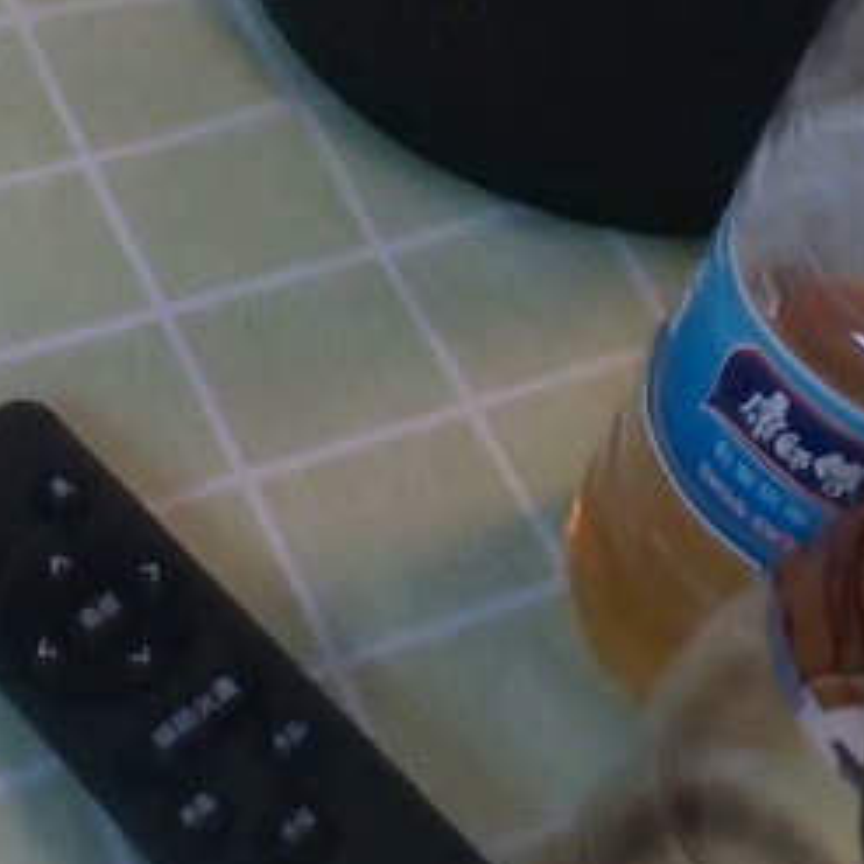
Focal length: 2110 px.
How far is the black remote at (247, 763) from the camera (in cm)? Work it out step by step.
Actual size ≈ 3.9 cm
Opposite edges: (147, 860), (323, 690)
Size in the image = √((323 - 147)² + (860 - 690)²) = 245 px
Distance from the camera = focal length × actual size / size in the image = 2110 × 3.9 / 245 = 33.6 cm
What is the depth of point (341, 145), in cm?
43.8
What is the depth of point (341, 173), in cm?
43.4
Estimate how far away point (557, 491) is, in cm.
39.4
